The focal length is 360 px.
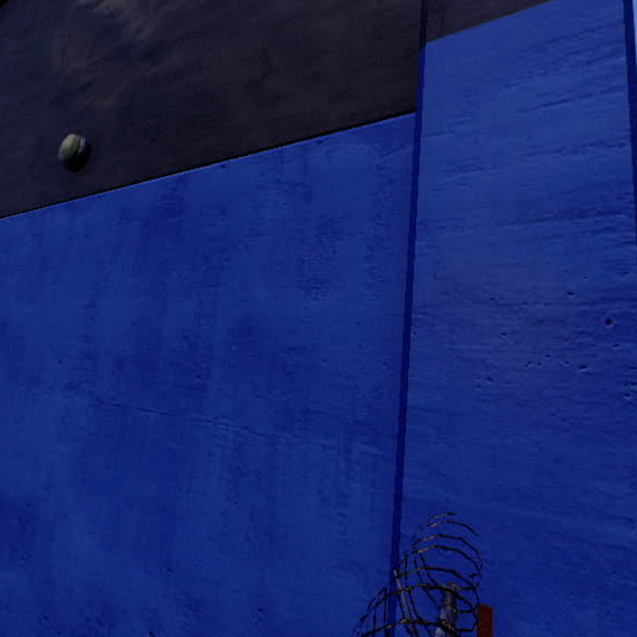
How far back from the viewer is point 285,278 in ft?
9.41

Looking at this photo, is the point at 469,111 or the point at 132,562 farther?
the point at 132,562

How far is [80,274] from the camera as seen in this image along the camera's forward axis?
4142 millimetres

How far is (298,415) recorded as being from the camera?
2561 millimetres

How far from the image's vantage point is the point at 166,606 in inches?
106

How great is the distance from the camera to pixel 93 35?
5.25m

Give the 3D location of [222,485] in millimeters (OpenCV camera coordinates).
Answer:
(-739, 1285, 2712)

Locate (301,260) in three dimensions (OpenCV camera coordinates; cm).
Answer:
(-14, -45, 284)

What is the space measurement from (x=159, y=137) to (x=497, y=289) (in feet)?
13.0

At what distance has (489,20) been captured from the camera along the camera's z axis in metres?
2.03

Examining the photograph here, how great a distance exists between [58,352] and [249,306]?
264 centimetres

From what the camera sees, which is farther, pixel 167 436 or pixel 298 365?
pixel 167 436

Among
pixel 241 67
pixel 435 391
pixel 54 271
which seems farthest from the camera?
pixel 54 271

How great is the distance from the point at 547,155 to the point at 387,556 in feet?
7.64

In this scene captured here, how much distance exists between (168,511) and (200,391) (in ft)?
3.27

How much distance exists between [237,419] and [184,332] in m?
0.99

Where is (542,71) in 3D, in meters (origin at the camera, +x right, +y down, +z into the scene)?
(1.11, -1.23, 1.85)

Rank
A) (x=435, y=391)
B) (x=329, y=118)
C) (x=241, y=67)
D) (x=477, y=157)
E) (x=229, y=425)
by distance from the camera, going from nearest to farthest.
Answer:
(x=435, y=391), (x=477, y=157), (x=229, y=425), (x=329, y=118), (x=241, y=67)

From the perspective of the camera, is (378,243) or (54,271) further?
(54,271)

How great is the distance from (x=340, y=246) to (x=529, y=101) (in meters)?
1.36

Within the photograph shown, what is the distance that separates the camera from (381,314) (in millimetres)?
2459

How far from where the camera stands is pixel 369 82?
292 centimetres

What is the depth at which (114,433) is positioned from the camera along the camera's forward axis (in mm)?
3339
